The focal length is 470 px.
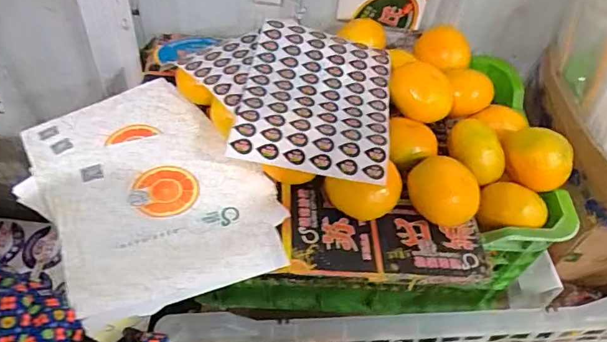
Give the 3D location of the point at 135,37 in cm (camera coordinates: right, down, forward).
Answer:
(-22.3, -17.7, 61.7)

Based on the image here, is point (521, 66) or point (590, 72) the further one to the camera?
point (521, 66)

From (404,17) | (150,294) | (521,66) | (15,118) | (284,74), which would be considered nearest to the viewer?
(150,294)

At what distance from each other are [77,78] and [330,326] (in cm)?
51.3

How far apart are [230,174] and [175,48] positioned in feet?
0.691

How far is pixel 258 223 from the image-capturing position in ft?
1.586

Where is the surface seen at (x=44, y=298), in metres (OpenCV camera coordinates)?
(-0.210, 0.103, 0.385)

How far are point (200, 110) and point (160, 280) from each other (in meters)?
0.217

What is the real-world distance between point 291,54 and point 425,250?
0.869 feet

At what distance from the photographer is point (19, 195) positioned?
478 mm

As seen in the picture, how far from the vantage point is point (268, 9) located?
595 millimetres

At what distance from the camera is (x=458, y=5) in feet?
2.038

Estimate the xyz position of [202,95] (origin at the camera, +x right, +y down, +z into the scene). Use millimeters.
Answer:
(-116, -87, 535)

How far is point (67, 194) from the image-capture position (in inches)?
18.58

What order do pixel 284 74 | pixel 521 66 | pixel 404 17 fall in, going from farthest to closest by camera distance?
pixel 521 66 → pixel 404 17 → pixel 284 74

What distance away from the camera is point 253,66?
0.528 metres

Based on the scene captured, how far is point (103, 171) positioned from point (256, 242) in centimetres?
17.8

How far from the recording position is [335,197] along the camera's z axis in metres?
0.496

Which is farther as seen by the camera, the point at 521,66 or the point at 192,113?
the point at 521,66

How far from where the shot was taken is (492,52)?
26.90 inches

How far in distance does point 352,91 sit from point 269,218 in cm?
17.2

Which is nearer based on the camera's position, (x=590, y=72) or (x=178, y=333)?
(x=178, y=333)

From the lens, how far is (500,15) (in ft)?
2.080
